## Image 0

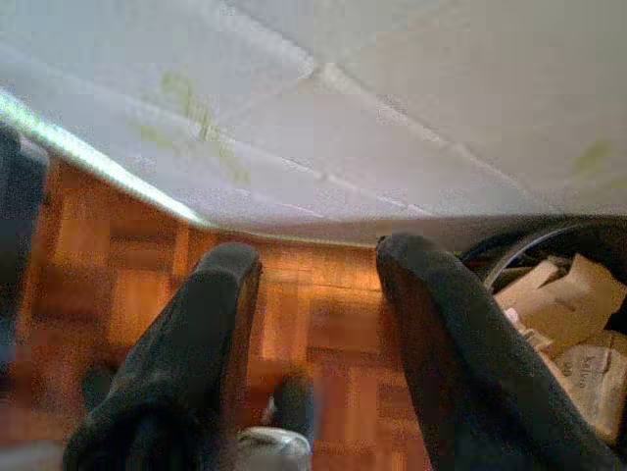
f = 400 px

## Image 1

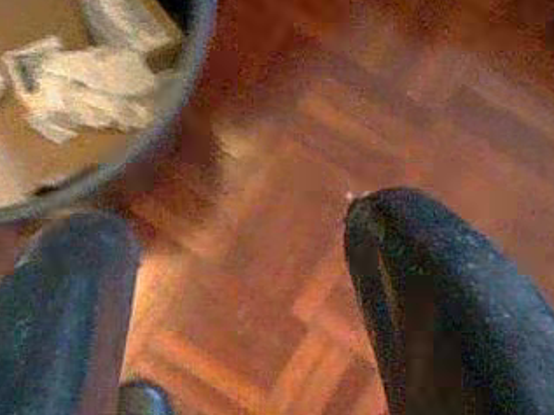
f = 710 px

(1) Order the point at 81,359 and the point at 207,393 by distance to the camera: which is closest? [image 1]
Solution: The point at 81,359
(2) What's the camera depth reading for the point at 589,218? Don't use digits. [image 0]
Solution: Thirty-seven centimetres
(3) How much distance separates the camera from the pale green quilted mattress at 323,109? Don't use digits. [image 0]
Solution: Nineteen centimetres
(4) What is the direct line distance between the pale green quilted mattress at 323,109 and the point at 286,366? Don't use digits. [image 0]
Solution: Fifty-seven centimetres
